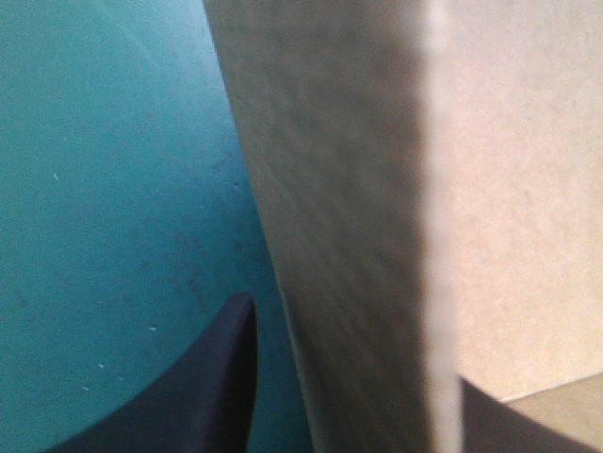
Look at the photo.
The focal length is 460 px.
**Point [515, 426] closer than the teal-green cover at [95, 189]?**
Yes

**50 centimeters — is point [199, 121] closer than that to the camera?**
Yes

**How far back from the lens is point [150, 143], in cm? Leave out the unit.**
20

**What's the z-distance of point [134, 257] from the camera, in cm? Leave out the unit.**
21

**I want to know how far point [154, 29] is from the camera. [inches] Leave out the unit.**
8

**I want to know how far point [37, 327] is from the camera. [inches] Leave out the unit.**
8

